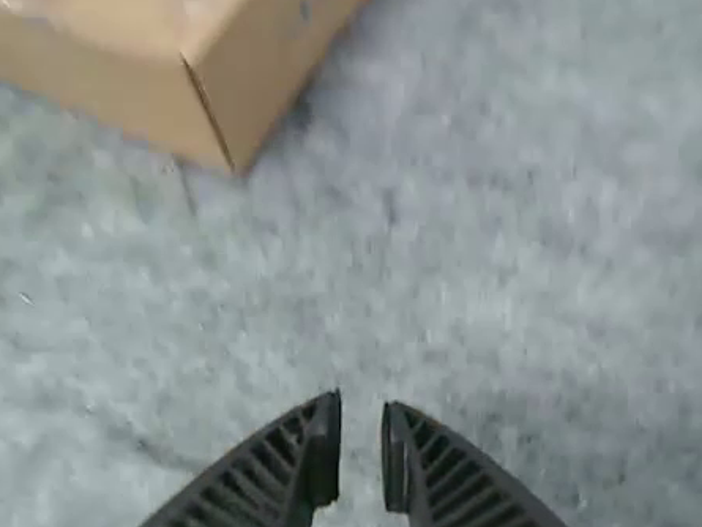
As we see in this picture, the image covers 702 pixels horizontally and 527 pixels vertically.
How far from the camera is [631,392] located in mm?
185

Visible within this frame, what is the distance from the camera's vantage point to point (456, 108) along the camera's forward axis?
0.761ft

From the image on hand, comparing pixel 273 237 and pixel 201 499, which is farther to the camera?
pixel 273 237

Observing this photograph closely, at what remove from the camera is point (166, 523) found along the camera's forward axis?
9.6 centimetres

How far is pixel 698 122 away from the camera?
8.63 inches

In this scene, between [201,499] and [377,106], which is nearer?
[201,499]

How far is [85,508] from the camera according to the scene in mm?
184

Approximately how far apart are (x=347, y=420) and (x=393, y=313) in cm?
3.3

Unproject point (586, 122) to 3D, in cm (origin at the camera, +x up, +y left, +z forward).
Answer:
(4.5, -7.5, 22.4)

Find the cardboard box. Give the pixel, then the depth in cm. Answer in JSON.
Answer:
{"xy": [267, 38], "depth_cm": 21.0}

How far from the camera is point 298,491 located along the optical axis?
0.108 m

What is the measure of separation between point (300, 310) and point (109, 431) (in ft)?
0.195

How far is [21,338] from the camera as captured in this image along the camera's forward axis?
0.208m

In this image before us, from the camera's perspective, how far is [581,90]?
0.230 m

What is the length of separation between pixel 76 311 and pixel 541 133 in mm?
150

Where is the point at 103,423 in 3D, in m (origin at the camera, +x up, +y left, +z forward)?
(-0.043, 0.065, 0.194)

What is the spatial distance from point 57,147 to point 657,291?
0.190 metres
